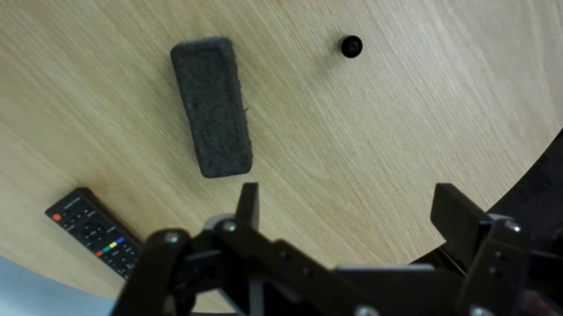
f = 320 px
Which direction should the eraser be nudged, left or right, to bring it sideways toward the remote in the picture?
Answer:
Left.
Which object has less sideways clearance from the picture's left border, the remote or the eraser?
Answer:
The remote.
